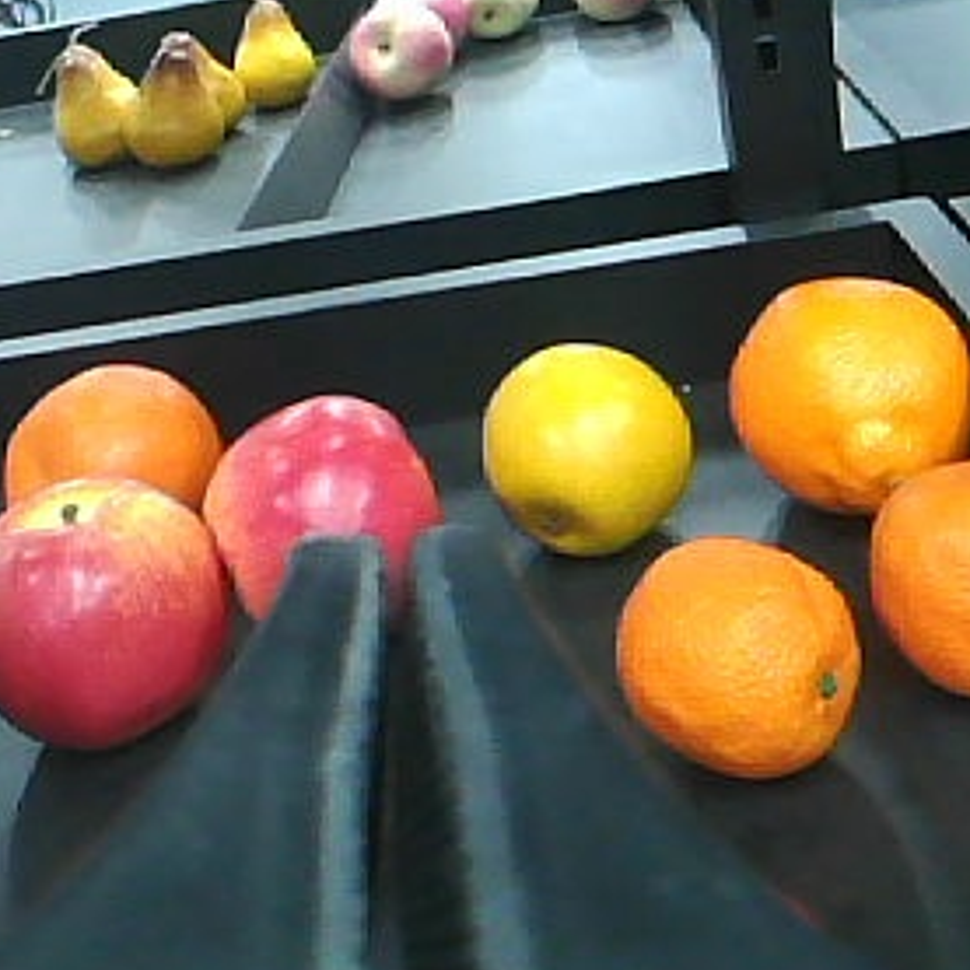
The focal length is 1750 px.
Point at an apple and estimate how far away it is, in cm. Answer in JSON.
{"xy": [96, 607], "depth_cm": 59.1}
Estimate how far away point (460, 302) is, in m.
0.852
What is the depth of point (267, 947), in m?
0.071
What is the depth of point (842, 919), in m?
0.501
